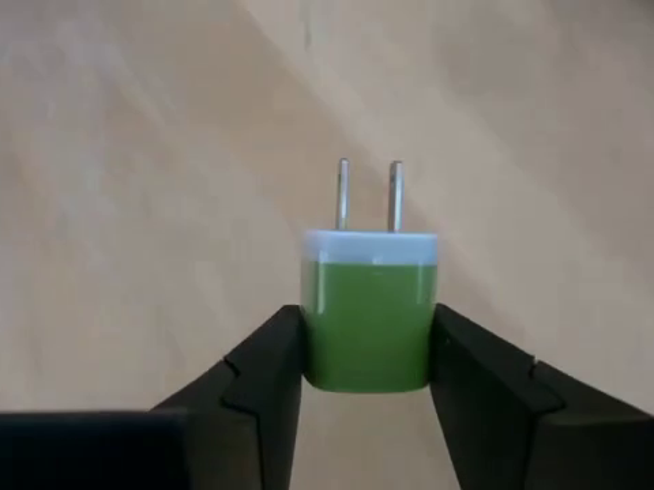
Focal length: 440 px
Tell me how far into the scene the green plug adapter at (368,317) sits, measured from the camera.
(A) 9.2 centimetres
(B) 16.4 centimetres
(A) 9.2 centimetres
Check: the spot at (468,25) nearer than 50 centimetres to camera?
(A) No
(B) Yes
(B) Yes
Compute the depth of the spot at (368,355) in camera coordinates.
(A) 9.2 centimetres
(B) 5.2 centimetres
(A) 9.2 centimetres
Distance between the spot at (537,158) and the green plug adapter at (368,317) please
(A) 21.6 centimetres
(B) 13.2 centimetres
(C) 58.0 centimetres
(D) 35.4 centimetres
(B) 13.2 centimetres
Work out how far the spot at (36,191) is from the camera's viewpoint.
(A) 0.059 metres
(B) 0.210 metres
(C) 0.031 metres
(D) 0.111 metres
(B) 0.210 metres
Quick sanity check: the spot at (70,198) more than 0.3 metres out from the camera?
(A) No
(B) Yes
(A) No
